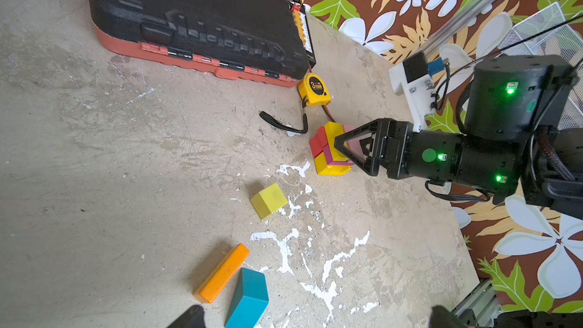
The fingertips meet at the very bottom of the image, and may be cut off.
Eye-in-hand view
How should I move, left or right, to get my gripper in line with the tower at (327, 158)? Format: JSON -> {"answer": "right"}
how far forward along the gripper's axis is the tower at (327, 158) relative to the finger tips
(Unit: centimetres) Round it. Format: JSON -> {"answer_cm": 28}
